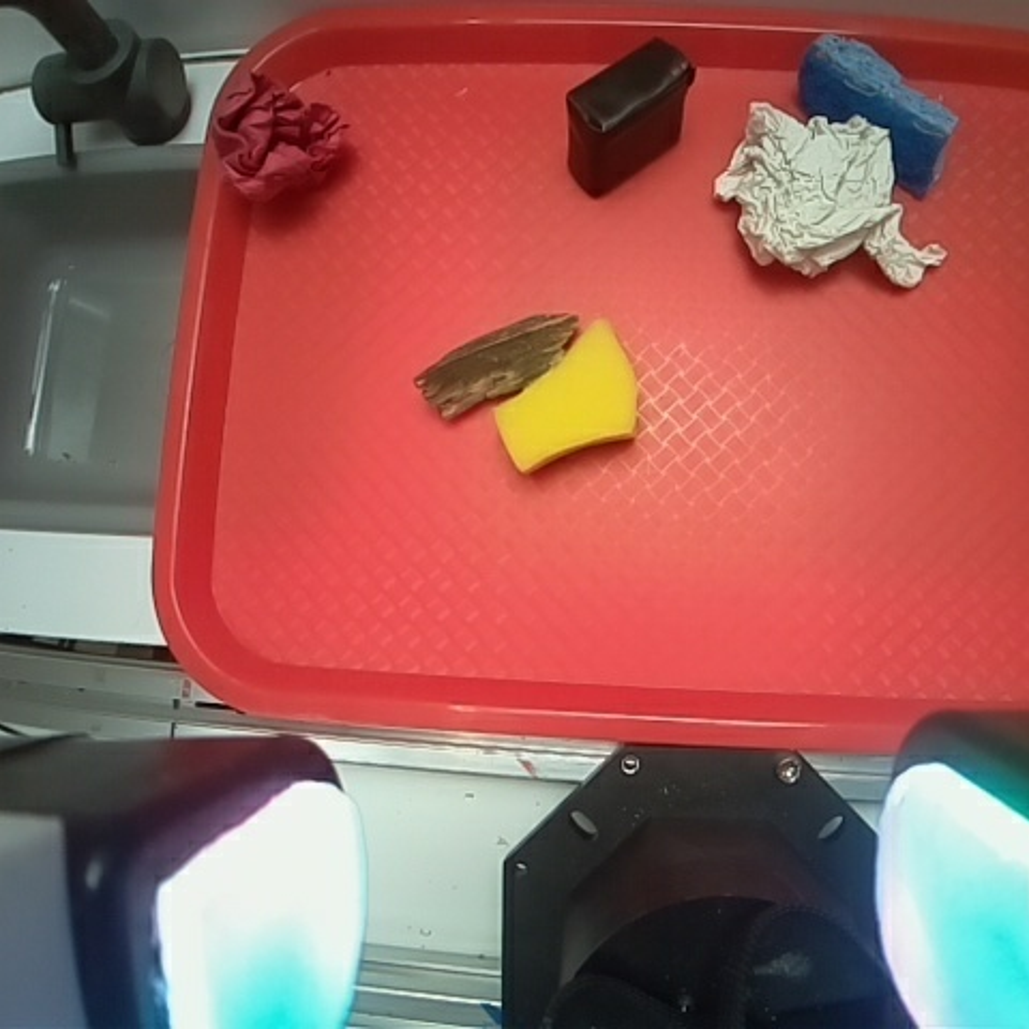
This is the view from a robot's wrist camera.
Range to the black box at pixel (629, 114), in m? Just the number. 0.261
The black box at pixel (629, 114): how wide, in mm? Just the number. 57
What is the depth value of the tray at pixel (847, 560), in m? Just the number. 0.283
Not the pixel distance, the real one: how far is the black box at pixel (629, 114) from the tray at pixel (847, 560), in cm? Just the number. 19.2
